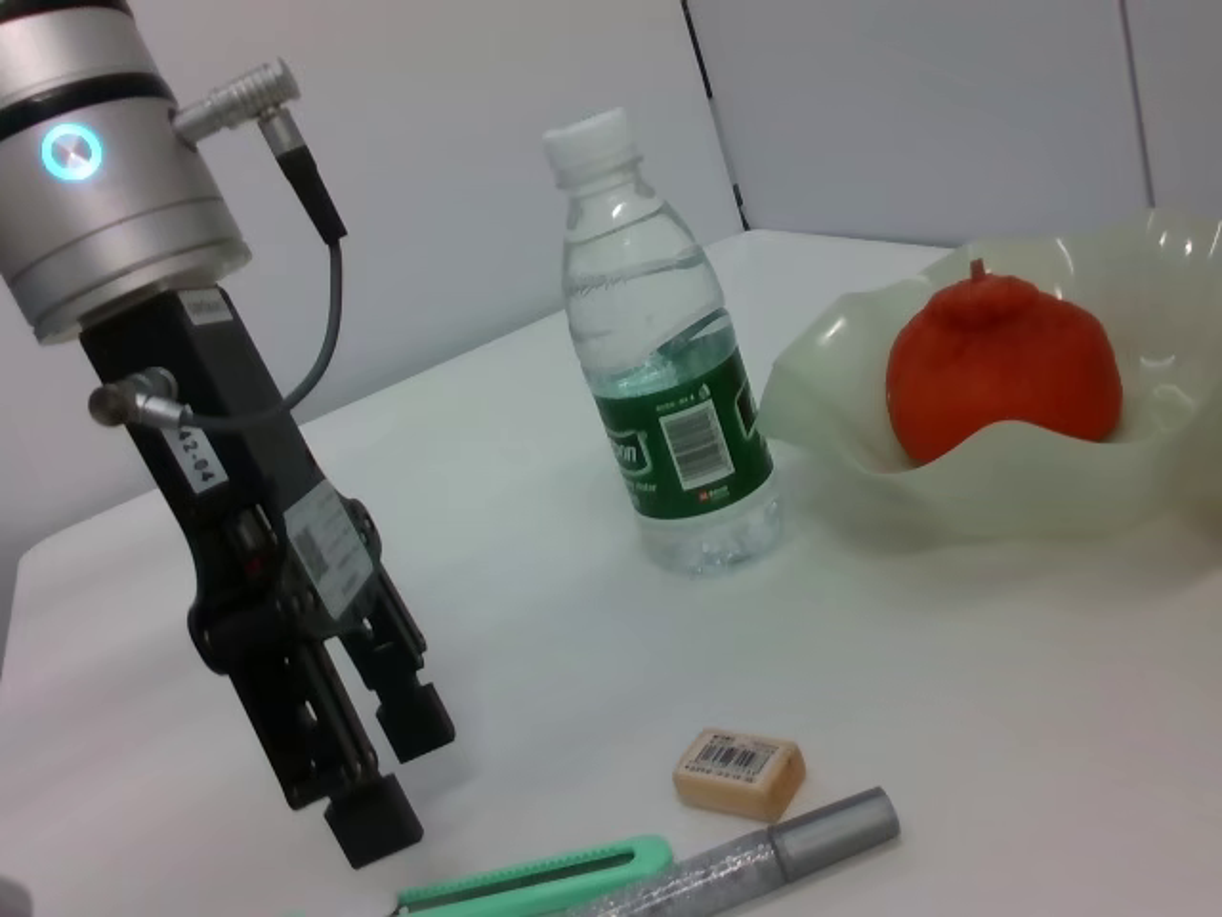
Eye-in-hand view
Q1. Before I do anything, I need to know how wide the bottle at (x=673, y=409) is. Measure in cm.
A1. About 5.8 cm.

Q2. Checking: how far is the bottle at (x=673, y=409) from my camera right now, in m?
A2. About 0.424 m.

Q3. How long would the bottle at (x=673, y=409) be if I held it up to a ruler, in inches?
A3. About 6.9 in.

